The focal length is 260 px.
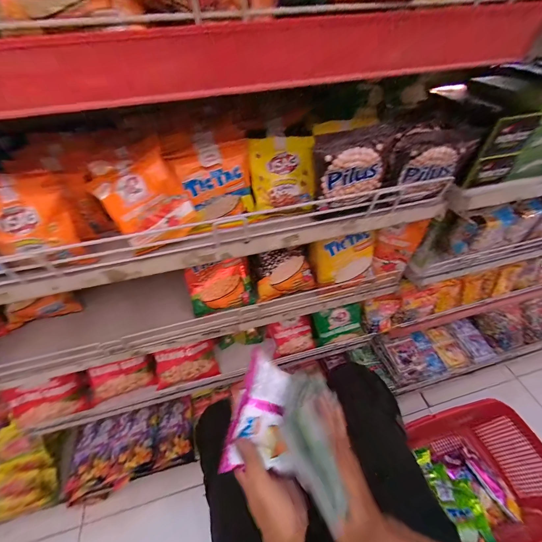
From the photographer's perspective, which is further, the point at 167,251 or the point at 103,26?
the point at 167,251

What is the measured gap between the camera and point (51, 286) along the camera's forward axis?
1.089 ft

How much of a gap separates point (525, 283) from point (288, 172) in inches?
34.56

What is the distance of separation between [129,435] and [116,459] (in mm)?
58

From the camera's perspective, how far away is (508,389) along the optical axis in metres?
1.020

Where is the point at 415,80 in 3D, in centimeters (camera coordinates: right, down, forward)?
(20.3, -26.9, 37.1)

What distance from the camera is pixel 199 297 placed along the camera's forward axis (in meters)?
0.483

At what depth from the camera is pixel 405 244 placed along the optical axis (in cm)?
47.9

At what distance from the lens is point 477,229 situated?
1.644ft

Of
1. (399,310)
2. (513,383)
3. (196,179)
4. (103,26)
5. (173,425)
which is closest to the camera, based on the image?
(103,26)

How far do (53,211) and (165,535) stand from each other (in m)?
1.104

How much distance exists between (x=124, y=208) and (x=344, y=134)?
10.69 inches

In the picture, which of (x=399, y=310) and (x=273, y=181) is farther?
(x=399, y=310)

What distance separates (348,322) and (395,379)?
0.325m

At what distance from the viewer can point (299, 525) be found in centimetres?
27.9

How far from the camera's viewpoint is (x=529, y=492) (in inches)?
28.89

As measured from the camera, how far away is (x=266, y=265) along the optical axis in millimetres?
494

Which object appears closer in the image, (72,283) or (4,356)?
(72,283)

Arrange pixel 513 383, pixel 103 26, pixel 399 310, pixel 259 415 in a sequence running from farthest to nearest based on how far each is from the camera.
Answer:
pixel 513 383, pixel 399 310, pixel 259 415, pixel 103 26

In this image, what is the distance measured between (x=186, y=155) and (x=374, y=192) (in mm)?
249

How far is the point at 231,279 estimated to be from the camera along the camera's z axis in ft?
1.587

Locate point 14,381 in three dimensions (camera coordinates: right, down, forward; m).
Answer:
(-0.438, 0.189, 0.448)

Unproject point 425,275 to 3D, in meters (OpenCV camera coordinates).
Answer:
(0.332, 0.010, 0.563)
